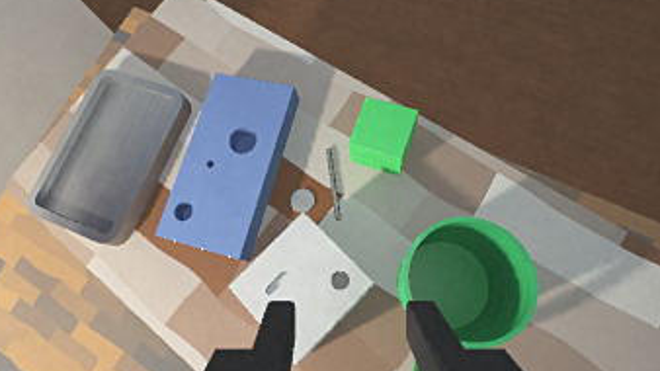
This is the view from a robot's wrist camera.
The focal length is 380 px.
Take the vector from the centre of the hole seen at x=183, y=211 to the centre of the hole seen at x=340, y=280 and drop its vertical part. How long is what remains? Approx. 15 cm
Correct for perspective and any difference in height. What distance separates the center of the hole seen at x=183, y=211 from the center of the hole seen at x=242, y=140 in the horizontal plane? Approx. 8 cm
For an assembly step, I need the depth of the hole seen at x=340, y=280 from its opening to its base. Approx. 2 cm
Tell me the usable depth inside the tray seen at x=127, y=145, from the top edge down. Approx. 1 cm
